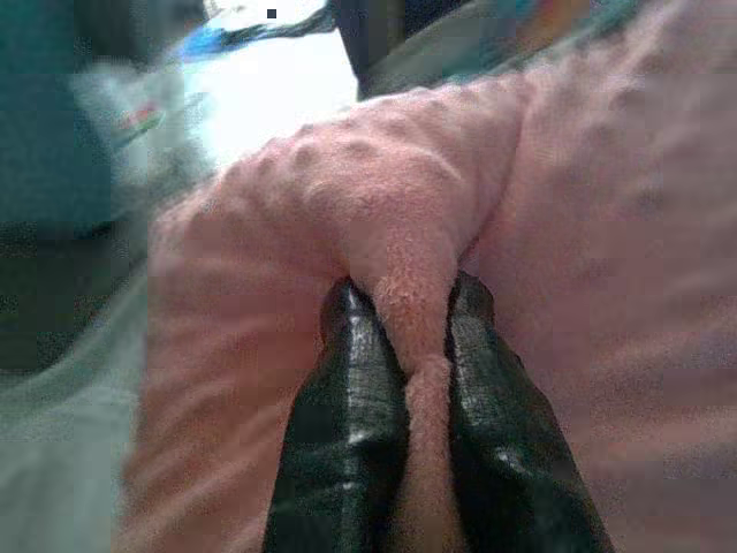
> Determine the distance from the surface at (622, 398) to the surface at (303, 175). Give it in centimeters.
They're about 8.1 cm apart.
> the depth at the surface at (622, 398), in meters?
That's 0.086 m.
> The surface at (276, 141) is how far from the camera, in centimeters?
Approximately 13.4 cm.
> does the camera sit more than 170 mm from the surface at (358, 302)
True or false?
False.
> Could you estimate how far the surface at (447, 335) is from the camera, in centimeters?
It's about 7.0 cm away.
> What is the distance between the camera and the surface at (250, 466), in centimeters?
Looks like 9.7 cm.
